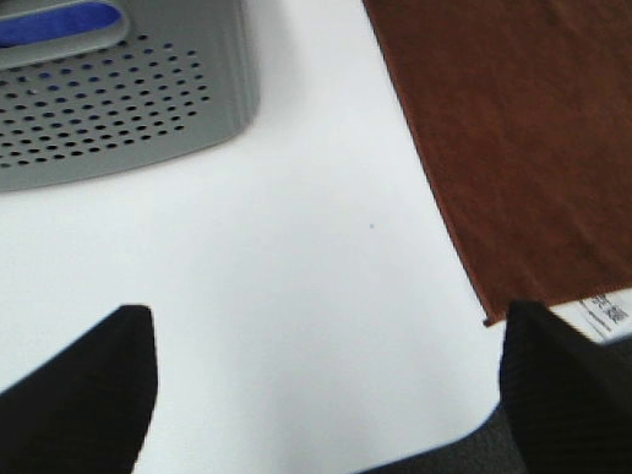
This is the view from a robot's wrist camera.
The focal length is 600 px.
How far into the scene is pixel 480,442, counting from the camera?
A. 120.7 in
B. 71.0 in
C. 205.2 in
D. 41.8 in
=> D. 41.8 in
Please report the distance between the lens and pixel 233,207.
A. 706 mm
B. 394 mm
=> B. 394 mm
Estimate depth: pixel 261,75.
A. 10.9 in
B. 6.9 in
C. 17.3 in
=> C. 17.3 in
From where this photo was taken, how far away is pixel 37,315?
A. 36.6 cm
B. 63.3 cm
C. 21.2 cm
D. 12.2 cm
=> A. 36.6 cm
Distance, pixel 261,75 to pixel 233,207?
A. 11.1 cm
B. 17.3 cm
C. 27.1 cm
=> A. 11.1 cm
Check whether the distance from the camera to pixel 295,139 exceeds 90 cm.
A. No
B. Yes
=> A. No
